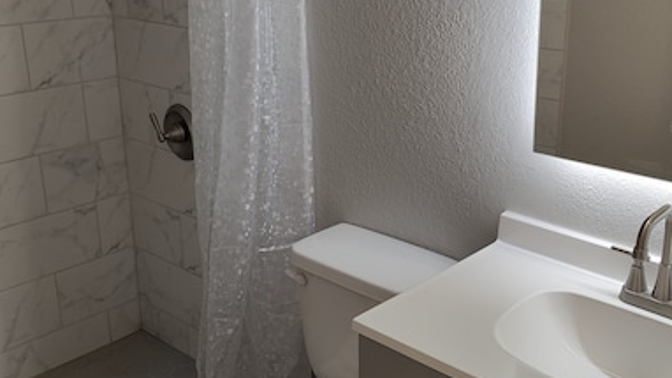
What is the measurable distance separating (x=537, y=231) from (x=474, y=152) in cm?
23

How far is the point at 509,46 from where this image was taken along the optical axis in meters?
1.50

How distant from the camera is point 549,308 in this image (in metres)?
1.38

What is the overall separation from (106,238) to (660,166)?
195 cm

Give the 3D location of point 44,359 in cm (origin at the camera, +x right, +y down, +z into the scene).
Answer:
(-97, 57, 267)

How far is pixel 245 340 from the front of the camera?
83.2 inches

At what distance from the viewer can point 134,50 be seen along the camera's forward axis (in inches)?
96.5

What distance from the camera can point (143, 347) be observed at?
2806mm

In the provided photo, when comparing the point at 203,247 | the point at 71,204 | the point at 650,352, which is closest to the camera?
the point at 650,352

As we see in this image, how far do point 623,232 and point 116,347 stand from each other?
1.99 meters

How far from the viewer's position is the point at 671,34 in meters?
1.29

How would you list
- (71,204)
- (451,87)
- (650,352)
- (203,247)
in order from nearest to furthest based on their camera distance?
(650,352) < (451,87) < (203,247) < (71,204)

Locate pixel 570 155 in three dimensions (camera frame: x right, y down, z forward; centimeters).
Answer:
(47, -7, 147)

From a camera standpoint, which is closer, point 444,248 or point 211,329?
point 444,248

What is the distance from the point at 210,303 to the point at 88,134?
33.0 inches

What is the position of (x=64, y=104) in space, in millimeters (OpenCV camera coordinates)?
(-859, -270, 2477)

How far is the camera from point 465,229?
1690mm

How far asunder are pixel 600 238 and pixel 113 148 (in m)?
1.75

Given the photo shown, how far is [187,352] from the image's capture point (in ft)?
8.95

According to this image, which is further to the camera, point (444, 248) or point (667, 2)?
point (444, 248)

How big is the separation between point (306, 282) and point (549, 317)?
615 mm

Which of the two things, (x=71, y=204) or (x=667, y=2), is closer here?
(x=667, y=2)

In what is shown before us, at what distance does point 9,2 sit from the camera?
229 cm
